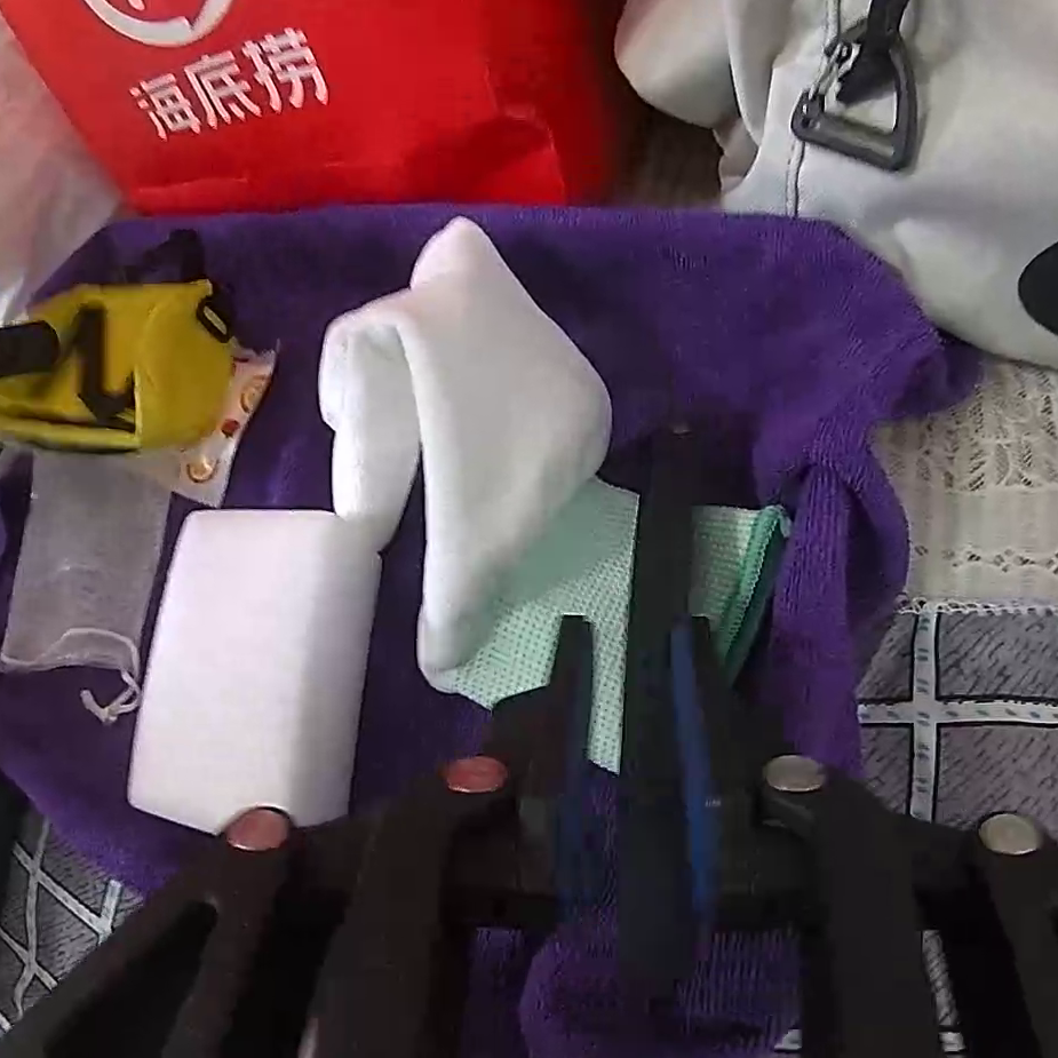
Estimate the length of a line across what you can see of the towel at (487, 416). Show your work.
Actual size ≈ 7.0 cm
Edges: (356, 523), (575, 346)
Size in pixels = sqrt((575 - 356)^2 + (523 - 346)^2) = 282 px
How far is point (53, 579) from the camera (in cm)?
18.9
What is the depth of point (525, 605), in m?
0.154
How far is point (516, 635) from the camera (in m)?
0.152
